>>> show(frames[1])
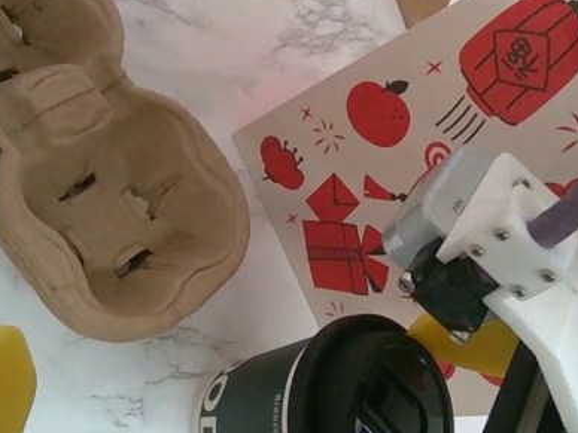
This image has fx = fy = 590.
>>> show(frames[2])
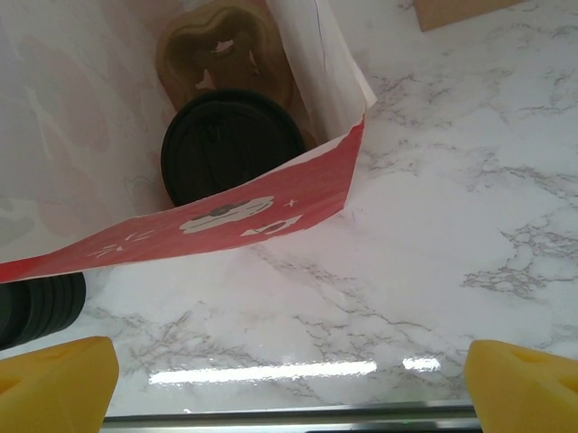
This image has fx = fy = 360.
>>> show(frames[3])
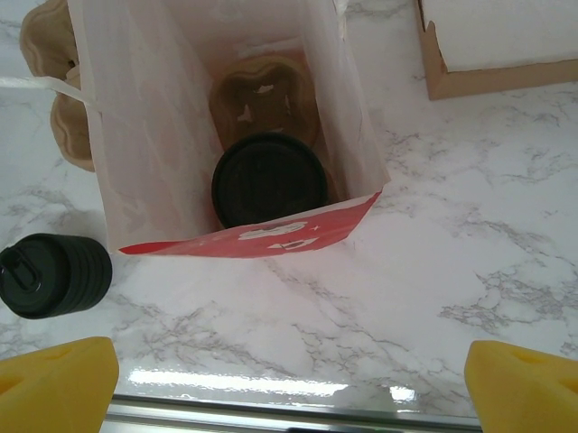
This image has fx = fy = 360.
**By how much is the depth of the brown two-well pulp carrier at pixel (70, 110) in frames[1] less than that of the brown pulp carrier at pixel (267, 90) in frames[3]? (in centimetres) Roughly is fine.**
13 centimeters

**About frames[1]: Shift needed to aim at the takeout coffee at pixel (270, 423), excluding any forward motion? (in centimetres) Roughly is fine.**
left: 2 centimeters, then down: 14 centimeters

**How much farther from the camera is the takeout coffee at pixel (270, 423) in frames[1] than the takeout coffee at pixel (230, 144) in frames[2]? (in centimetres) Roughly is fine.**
4 centimeters

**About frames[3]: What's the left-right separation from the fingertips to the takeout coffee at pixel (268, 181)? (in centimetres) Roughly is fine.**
left: 2 centimeters

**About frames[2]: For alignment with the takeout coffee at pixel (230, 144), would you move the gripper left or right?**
left

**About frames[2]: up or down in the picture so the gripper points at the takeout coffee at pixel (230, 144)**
up

